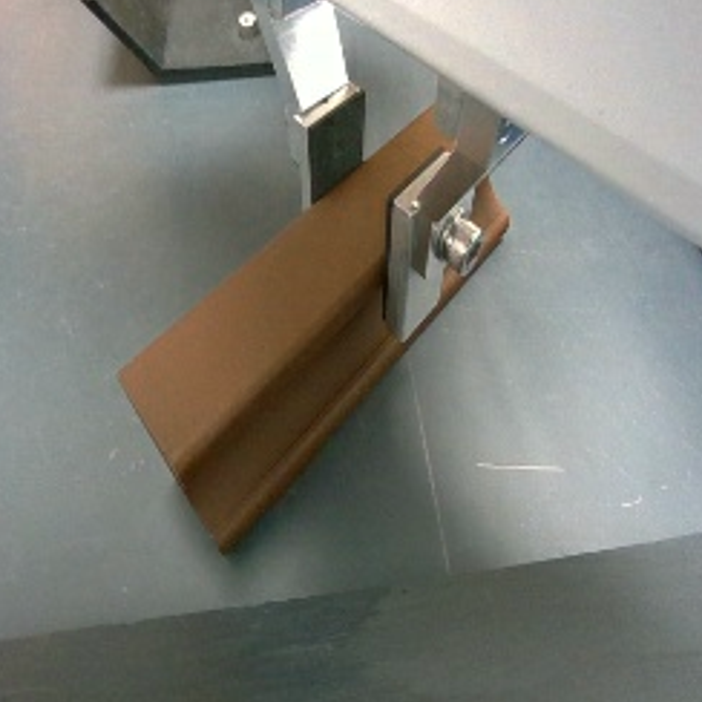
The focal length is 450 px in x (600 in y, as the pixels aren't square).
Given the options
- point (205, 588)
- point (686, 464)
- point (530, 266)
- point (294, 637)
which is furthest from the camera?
point (530, 266)

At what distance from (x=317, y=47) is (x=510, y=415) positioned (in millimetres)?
117

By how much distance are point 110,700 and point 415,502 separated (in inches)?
3.60

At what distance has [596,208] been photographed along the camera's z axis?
209 mm

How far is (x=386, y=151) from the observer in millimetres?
174

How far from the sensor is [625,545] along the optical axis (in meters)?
0.14

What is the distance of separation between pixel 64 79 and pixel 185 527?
0.677ft

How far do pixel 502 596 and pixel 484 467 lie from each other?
0.04m

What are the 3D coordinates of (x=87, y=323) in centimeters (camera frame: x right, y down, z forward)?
(-10.2, -0.8, 17.2)

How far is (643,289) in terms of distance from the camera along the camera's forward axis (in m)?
0.19

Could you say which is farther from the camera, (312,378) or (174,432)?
(312,378)

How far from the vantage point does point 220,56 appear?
24.0 cm

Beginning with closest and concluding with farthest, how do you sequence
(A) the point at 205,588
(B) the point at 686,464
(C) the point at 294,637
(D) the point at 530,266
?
(C) the point at 294,637 → (A) the point at 205,588 → (B) the point at 686,464 → (D) the point at 530,266

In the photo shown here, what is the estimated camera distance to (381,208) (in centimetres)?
16.0

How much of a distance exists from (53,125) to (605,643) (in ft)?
0.90

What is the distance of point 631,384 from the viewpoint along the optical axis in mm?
169

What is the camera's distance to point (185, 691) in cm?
9.8

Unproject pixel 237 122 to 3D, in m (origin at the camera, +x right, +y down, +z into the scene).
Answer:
(-0.058, -0.087, 0.227)

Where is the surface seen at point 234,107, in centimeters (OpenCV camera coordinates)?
(-6.0, -9.4, 23.2)

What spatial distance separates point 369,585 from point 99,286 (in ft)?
0.45

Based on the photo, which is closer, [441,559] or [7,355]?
[441,559]

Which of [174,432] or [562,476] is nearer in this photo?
[174,432]

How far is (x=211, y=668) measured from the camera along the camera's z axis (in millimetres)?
104
